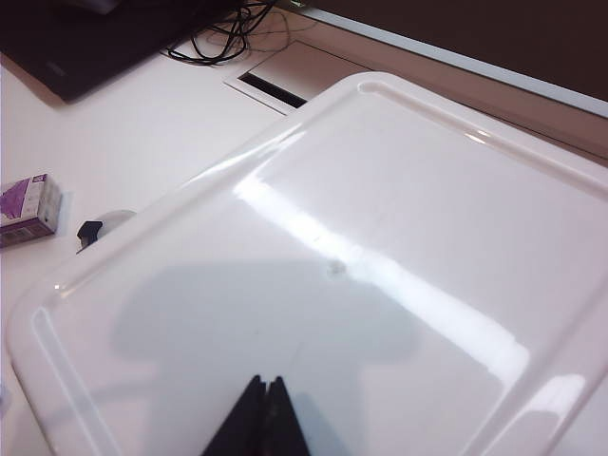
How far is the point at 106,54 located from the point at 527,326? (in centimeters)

54.5

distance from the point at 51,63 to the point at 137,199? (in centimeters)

26.8

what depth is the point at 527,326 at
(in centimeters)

14.0

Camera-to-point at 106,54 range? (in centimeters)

51.9

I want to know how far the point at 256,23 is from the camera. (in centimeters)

54.7

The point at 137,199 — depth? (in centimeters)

38.5

